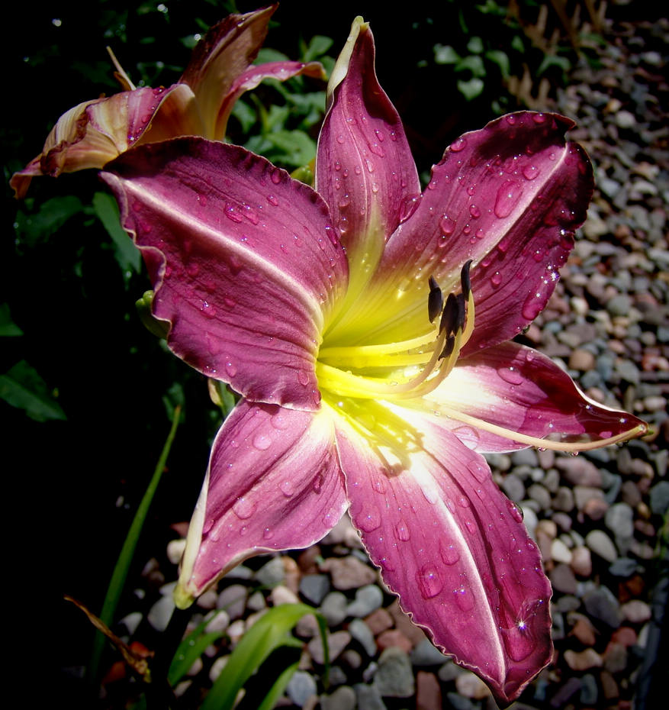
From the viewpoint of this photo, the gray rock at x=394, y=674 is 33.2 centimetres away.
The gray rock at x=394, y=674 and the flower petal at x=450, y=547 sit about 19.8 centimetres from each other.
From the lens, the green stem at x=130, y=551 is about 20.8 centimetres away.
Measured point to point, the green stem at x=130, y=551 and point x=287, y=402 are 8.1 centimetres apart.
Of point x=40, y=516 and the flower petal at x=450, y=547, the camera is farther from point x=40, y=516.
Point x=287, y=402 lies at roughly 15.3 centimetres from the camera.
